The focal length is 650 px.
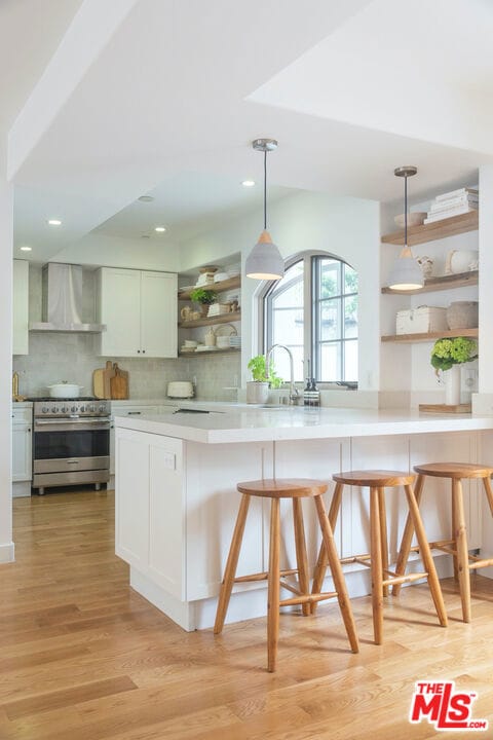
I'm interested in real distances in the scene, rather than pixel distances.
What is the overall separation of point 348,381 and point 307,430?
2.44 metres

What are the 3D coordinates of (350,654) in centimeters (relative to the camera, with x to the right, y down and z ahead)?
(41, 112, 256)

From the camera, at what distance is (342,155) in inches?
136

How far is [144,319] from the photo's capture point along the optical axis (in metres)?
7.16

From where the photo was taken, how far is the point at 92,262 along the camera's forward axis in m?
6.92

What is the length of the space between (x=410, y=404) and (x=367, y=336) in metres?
0.55

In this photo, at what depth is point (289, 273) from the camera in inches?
231

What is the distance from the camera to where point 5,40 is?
115 inches

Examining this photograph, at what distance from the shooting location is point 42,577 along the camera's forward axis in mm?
3584

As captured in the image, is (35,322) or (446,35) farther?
(35,322)

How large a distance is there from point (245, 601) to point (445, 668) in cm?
91

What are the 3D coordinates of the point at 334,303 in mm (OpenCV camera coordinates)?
(715, -539, 5297)

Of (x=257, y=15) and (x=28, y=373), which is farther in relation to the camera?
(x=28, y=373)

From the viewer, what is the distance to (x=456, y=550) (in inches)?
125

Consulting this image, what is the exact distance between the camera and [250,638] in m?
2.72

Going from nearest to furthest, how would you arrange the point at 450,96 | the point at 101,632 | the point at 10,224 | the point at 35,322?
the point at 101,632 < the point at 450,96 < the point at 10,224 < the point at 35,322

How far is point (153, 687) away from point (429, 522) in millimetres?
1759

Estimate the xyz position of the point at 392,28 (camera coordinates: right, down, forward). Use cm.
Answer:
(68, -159, 303)

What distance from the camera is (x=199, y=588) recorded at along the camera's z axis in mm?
2754

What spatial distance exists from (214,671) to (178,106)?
2.31 meters

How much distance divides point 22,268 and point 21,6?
4.14 meters

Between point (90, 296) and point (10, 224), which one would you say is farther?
point (90, 296)

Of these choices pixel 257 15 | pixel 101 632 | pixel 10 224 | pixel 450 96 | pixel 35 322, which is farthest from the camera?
pixel 35 322
